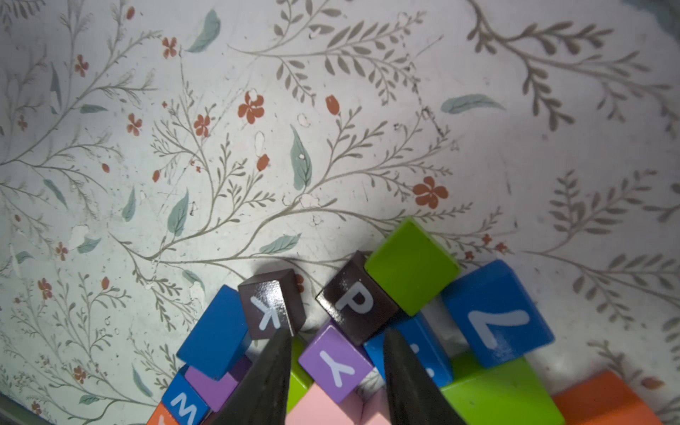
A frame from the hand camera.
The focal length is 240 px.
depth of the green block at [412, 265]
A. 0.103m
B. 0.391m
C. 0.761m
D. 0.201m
A.
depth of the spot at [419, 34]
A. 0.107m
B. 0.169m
A.
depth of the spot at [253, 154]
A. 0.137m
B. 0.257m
A.
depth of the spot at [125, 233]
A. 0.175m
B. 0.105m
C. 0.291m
A.
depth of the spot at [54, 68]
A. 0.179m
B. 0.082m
A.
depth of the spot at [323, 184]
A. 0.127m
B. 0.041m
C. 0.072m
A.
